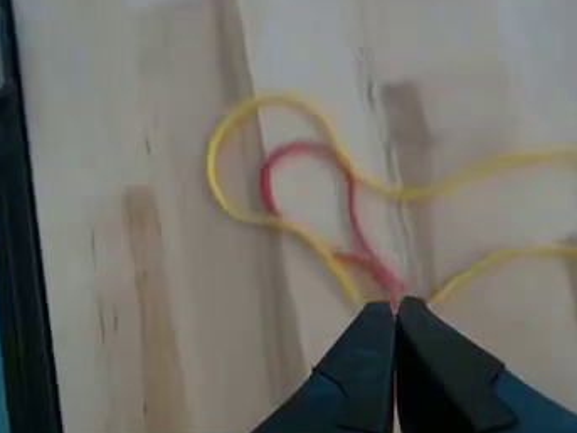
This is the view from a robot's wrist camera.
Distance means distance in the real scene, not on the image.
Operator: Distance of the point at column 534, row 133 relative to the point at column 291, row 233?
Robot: The point at column 291, row 233 and the point at column 534, row 133 sit about 86 mm from each other.
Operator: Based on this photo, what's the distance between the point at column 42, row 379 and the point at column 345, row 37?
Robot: The segment joining the point at column 42, row 379 and the point at column 345, row 37 has a length of 165 mm.
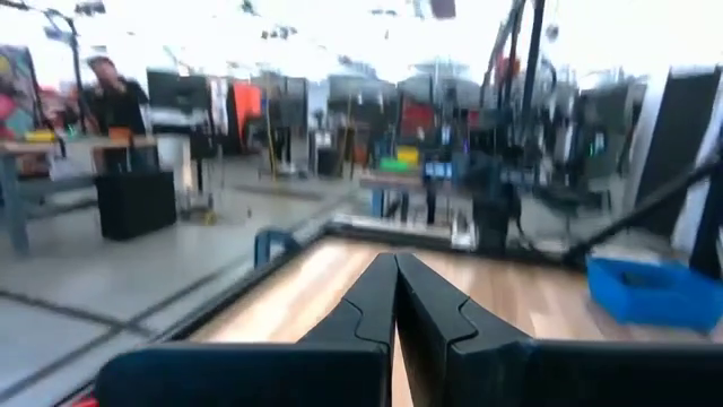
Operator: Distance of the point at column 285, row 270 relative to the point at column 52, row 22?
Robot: The point at column 52, row 22 and the point at column 285, row 270 sit about 4211 mm from each other.
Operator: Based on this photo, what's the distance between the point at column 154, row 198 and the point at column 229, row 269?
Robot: The segment joining the point at column 154, row 198 and the point at column 229, row 269 has a length of 1251 mm.
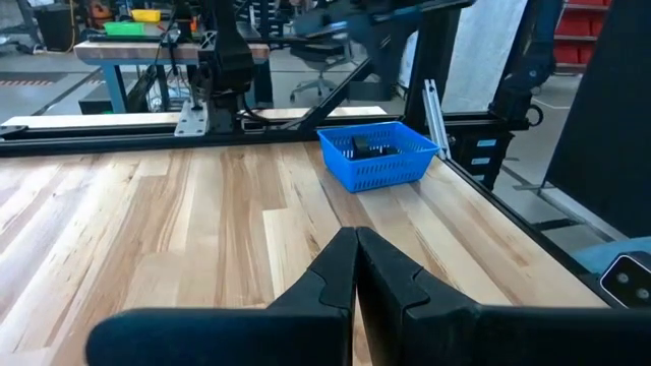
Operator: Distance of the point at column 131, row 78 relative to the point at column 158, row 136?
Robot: The point at column 158, row 136 and the point at column 131, row 78 sit about 1347 mm from each other.
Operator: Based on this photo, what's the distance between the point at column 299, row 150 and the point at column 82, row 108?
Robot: The segment joining the point at column 299, row 150 and the point at column 82, row 108 has a length of 1786 mm.
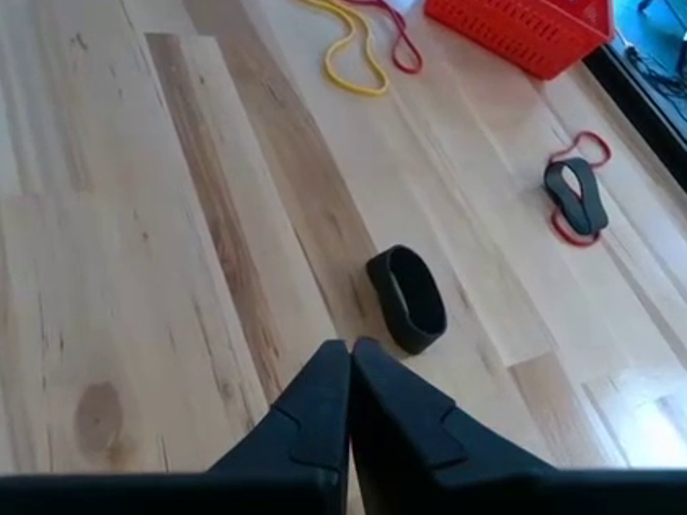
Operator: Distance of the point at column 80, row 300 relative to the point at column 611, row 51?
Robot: The point at column 611, row 51 and the point at column 80, row 300 sit about 503 mm from each other.
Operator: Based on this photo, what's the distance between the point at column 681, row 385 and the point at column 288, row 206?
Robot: The segment joining the point at column 681, row 385 and the point at column 288, row 206 has a length of 260 mm.
